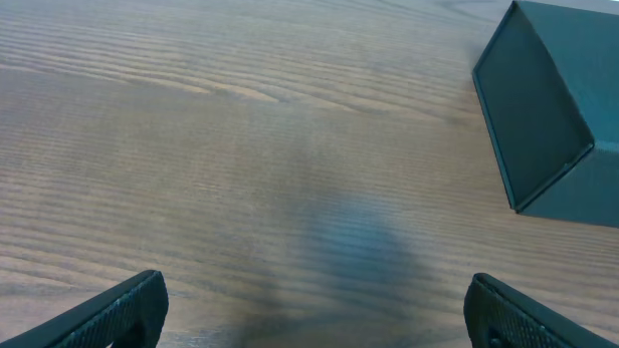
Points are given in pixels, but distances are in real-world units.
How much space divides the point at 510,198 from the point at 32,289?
1.085 ft

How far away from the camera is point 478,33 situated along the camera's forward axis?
416 millimetres

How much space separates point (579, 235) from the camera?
24.5 centimetres

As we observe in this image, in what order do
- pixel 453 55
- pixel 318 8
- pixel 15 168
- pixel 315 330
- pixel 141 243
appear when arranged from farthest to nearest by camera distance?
1. pixel 318 8
2. pixel 453 55
3. pixel 15 168
4. pixel 141 243
5. pixel 315 330

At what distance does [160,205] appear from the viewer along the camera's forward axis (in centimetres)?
22.7

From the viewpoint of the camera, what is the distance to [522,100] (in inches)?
10.31

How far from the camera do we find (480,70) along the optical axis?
0.34m

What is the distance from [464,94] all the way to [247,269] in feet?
0.91

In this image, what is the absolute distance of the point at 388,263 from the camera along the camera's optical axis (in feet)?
0.71

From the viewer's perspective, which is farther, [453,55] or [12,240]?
[453,55]

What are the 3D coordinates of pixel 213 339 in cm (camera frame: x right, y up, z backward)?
(-5.3, -9.2, -18.1)

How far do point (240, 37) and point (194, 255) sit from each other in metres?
0.25

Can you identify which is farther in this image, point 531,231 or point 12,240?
point 531,231

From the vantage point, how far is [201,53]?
334 mm

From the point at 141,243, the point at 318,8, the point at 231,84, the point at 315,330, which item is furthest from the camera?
the point at 318,8

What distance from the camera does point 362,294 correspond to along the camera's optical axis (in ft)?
0.67

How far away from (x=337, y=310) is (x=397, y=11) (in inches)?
15.46

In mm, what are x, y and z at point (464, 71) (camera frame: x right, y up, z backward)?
(174, 115, -361)

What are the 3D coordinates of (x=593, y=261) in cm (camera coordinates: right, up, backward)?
(20.7, -6.4, -23.2)

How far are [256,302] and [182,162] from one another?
4.75 inches

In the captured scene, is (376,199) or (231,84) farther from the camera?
(231,84)

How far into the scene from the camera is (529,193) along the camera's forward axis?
0.779 feet

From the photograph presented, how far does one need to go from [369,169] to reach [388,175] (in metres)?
0.02
